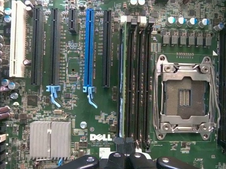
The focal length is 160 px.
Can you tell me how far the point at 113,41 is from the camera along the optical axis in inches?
7.70

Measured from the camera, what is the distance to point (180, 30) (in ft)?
0.645

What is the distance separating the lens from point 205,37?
19.7 cm

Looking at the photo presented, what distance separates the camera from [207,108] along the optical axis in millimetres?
195

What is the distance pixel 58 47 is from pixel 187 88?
0.164 meters

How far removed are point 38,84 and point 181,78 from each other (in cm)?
16.8

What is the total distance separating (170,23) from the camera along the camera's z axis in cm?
19.0

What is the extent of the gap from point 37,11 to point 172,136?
22.0cm

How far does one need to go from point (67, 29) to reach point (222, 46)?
0.194m

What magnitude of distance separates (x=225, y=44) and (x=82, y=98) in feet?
0.621

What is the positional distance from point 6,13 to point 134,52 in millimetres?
156

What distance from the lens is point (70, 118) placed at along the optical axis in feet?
0.639

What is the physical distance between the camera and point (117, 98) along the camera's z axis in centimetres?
19.6

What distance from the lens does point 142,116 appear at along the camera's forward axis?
19.4cm

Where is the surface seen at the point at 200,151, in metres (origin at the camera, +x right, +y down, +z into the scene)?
(0.109, 0.084, 0.197)

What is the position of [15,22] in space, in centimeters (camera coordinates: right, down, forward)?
(-11.0, -7.1, 18.1)

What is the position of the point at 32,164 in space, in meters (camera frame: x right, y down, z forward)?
(-0.097, 0.097, 0.194)

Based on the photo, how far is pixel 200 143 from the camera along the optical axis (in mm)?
197
